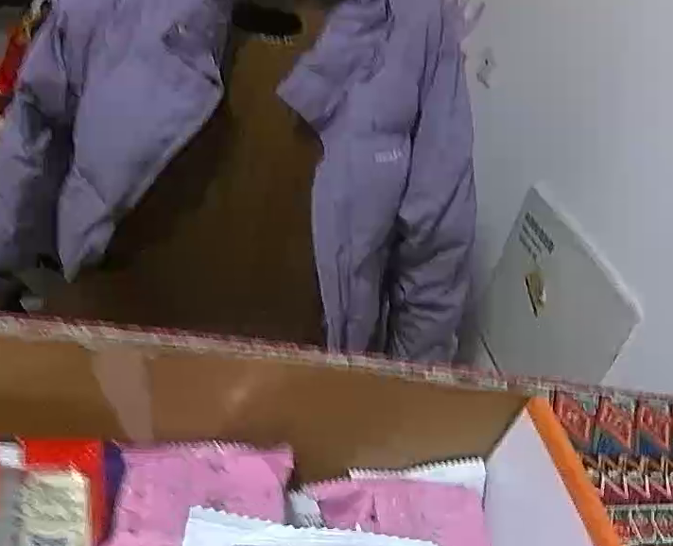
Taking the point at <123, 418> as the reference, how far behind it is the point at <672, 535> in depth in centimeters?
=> Roughly 7.7 cm
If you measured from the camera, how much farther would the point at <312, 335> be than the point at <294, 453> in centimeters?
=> Roughly 72.4 cm
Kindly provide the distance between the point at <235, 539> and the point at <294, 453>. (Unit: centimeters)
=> Roughly 16.6 cm
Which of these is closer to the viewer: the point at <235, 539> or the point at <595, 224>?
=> The point at <235, 539>
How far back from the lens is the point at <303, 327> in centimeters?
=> Roughly 102.5 cm
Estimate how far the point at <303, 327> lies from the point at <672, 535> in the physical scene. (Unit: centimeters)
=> Roughly 72.0 cm
